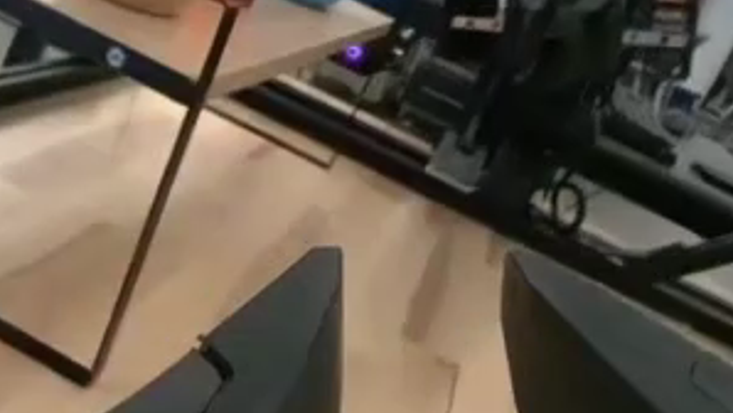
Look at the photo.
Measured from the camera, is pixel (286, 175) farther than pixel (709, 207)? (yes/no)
no

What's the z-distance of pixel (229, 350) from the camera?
7.5cm

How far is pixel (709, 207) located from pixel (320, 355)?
86.2cm

